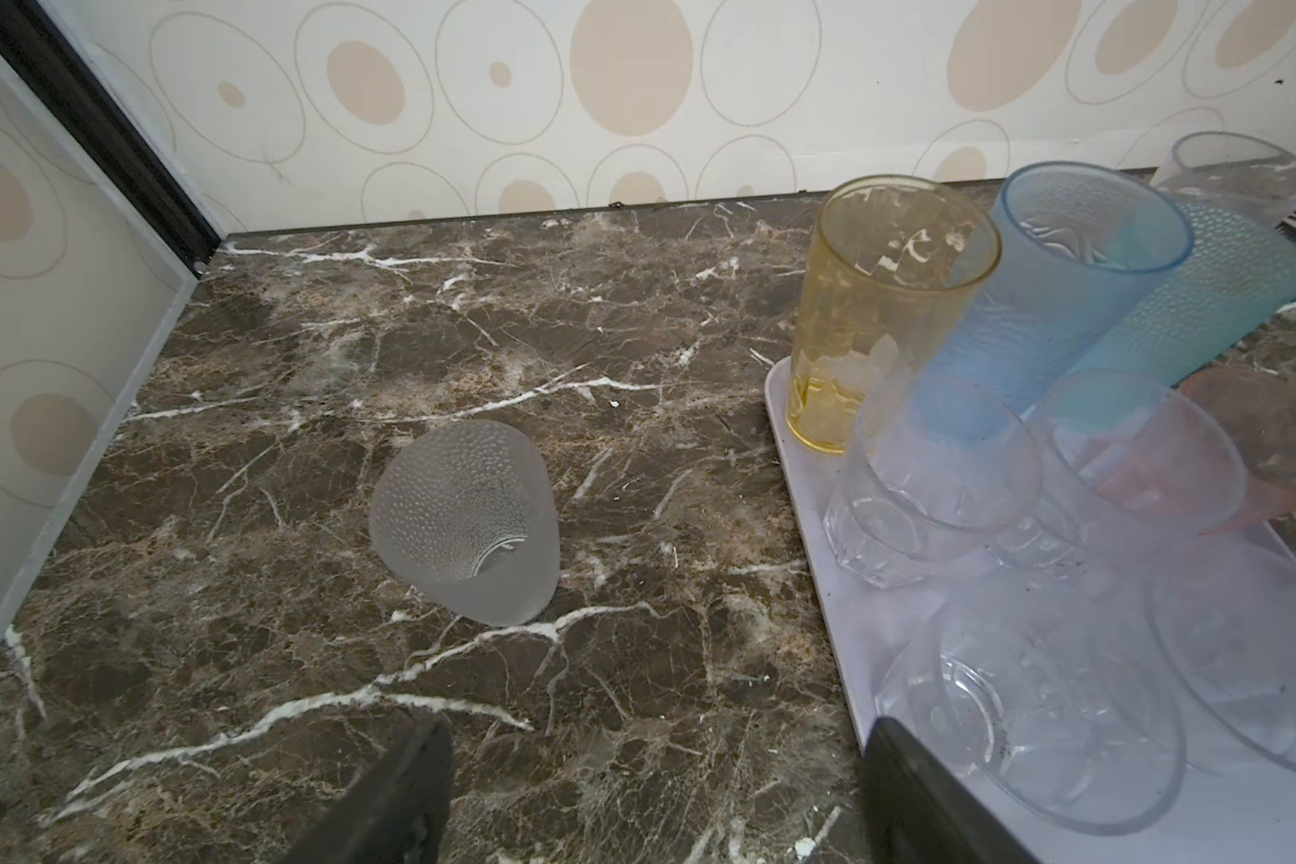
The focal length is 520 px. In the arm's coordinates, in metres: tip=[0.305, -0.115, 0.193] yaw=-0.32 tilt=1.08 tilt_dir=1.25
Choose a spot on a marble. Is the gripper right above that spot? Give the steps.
Marble: at (217, 662)
Where the gripper would land: (648, 812)
Offset right in the image ~ -0.239 m
Offset up in the image ~ 0.069 m
Image right, in the arm's axes = (cos(yaw), sin(yaw)) = (cos(-0.32), sin(-0.32)) = (0.949, -0.315)
Image up, in the arm's axes = (-sin(yaw), cos(yaw)) = (0.315, 0.949)
Move = offset right * image right + offset up * image up = -0.239 * (0.949, -0.315) + 0.069 * (0.315, 0.949) = (-0.205, 0.141) m
Goal = tip + move = (0.305, -0.115) + (-0.205, 0.141) = (0.100, 0.026) m
Distance to move = sqrt((-0.205)**2 + 0.141**2) = 0.249 m
Lined up (within 0.02 m)? 0.249 >= 0.02, so no
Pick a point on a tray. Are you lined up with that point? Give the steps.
Tray: at (1264, 844)
Where the gripper would land: (648, 812)
Offset right in the image ~ 0.279 m
Offset up in the image ~ -0.016 m
Image right, in the arm's axes = (cos(yaw), sin(yaw)) = (cos(-0.32), sin(-0.32)) = (0.949, -0.315)
Image up, in the arm's axes = (-sin(yaw), cos(yaw)) = (0.315, 0.949)
Move = offset right * image right + offset up * image up = 0.279 * (0.949, -0.315) + (-0.016) * (0.315, 0.949) = (0.260, -0.103) m
Goal = tip + move = (0.305, -0.115) + (0.260, -0.103) = (0.565, -0.218) m
Distance to move = sqrt(0.260**2 + (-0.103)**2) = 0.280 m
Lined up (within 0.02 m)? 0.280 >= 0.02, so no
